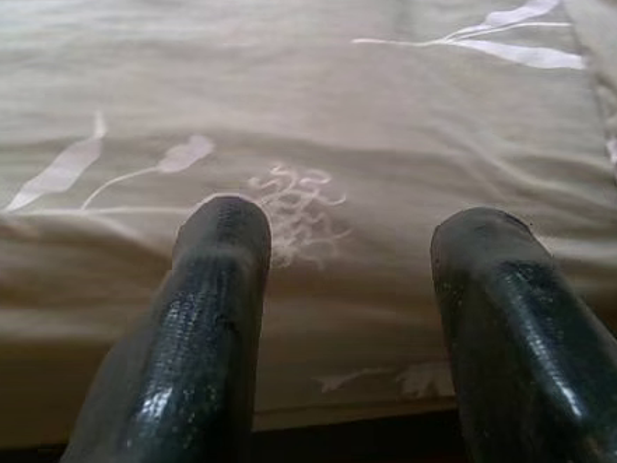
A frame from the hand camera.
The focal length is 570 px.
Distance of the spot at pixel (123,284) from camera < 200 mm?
No

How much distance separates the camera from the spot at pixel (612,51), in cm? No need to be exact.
Around 30 cm.

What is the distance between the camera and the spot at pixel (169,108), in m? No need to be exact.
The depth is 0.31 m.

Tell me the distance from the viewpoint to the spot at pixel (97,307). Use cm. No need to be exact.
Approximately 28 cm.

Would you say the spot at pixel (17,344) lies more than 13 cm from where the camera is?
Yes

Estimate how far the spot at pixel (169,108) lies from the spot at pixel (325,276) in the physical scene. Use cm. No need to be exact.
13 cm

